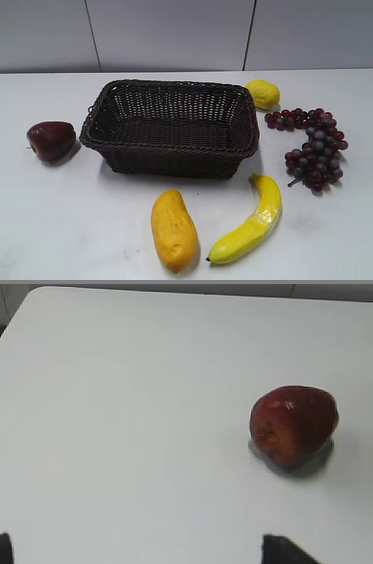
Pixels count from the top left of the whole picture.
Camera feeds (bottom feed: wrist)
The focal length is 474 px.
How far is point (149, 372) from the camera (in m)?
0.57
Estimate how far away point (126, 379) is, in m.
0.57
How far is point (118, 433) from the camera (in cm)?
50.6
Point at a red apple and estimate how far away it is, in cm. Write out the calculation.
Location: (292, 425)
Edges: (294, 386), (294, 471)
Size in the image = 471 - 386 = 85 px
Physical size ≈ 8.3 cm
Depth = focal length × physical size / size in the image = 474 × 8.3 / 85 = 46.3 cm
